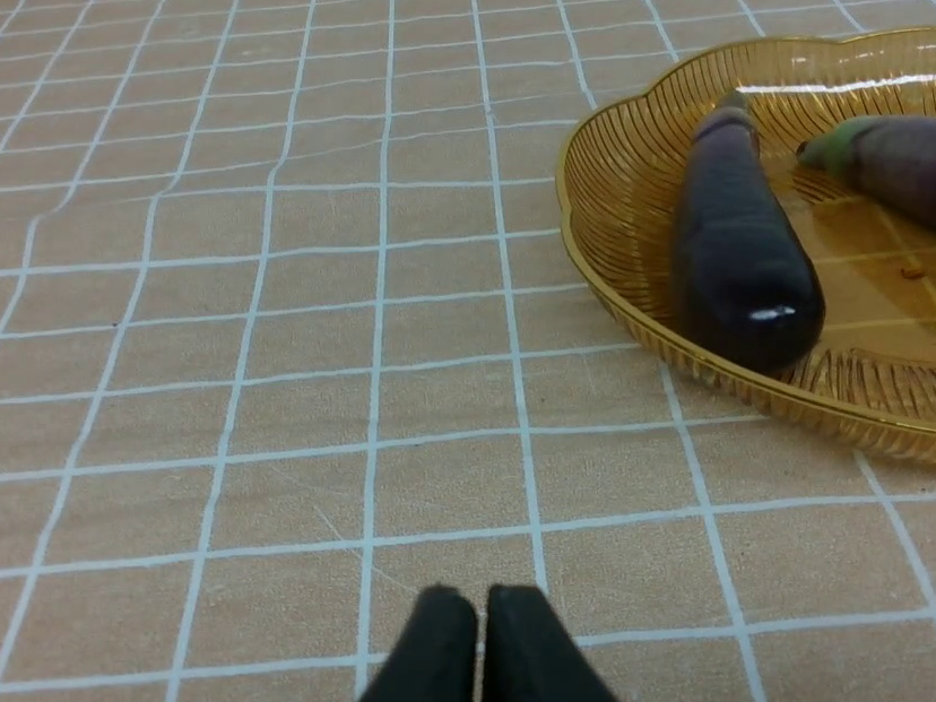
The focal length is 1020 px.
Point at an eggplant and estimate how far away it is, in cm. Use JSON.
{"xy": [750, 308], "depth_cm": 28.9}
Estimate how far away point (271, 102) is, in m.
0.501
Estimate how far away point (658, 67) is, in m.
0.491
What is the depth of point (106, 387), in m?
0.345
